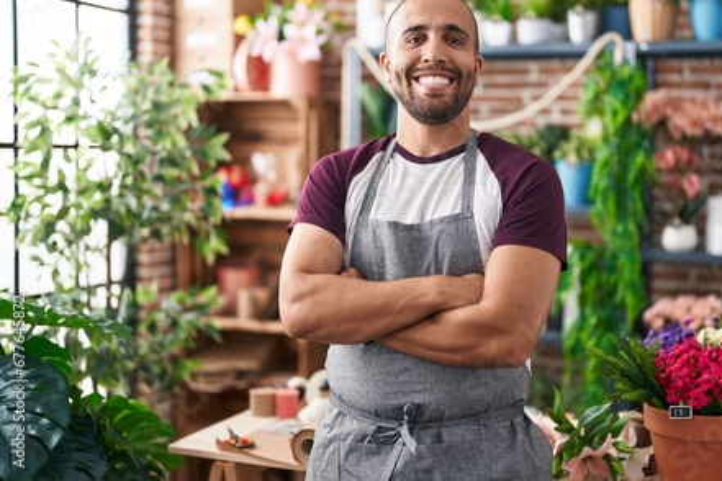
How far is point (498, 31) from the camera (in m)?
4.441
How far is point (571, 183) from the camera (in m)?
4.336
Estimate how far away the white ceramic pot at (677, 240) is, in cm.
414.1
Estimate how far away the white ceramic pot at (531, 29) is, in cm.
437.9
